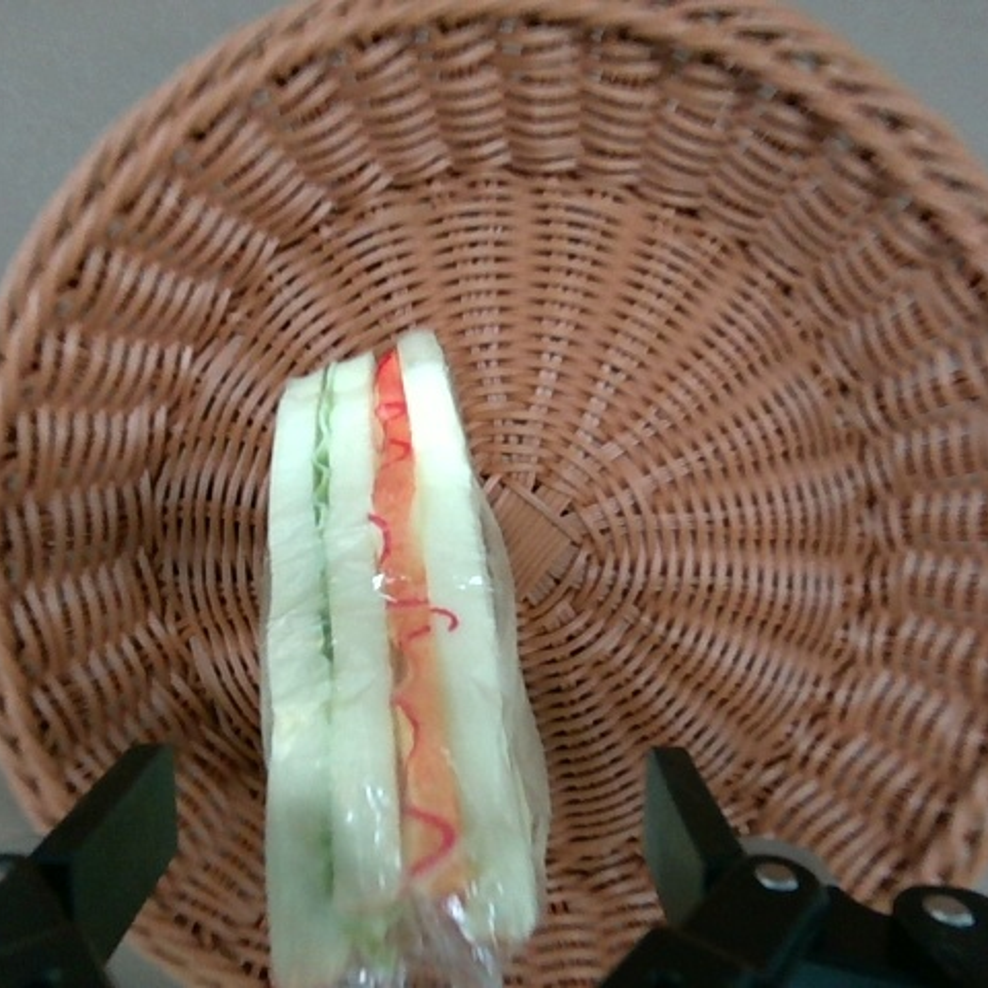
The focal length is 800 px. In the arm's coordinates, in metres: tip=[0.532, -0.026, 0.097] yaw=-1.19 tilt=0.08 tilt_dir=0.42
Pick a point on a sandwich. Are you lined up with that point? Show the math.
Sandwich: pixel (398, 680)
Where the gripper would land: (415, 760)
Gap right in the picture: about -0.002 m
Gap up in the picture: about 0.019 m
Picture right, in the arm's axes = (cos(yaw), sin(yaw)) = (cos(-1.19), sin(-1.19)) = (0.372, -0.928)
Picture up, in the arm's axes = (-sin(yaw), cos(yaw)) = (0.928, 0.372)
Move = gap right * picture right + gap up * picture up = -0.002 * (0.372, -0.928) + 0.019 * (0.928, 0.372) = (0.017, 0.009) m
New position = tip + move = (0.532, -0.026) + (0.017, 0.009) = (0.549, -0.017) m
Distance to move = sqrt(0.017^2 + 0.009^2) = 0.019 m
Lined up (within 0.02 m)? 0.019 < 0.02, so yes
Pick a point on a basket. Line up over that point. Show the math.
Basket: pixel (797, 412)
Where the gripper would land: (415, 760)
Gap right in the picture: about 0.108 m
Gap up in the picture: about 0.072 m
Picture right, in the arm's axes = (cos(yaw), sin(yaw)) = (cos(-1.19), sin(-1.19)) = (0.372, -0.928)
Picture up, in the arm's axes = (-sin(yaw), cos(yaw)) = (0.928, 0.372)
Move = gap right * picture right + gap up * picture up = 0.108 * (0.372, -0.928) + 0.072 * (0.928, 0.372) = (0.107, -0.073) m
New position = tip + move = (0.532, -0.026) + (0.107, -0.073) = (0.639, -0.099) m
Distance to move = sqrt(0.107^2 + (-0.073)^2) = 0.130 m
Lined up to begin with (within 0.02 m)? 0.130 >= 0.02, so no
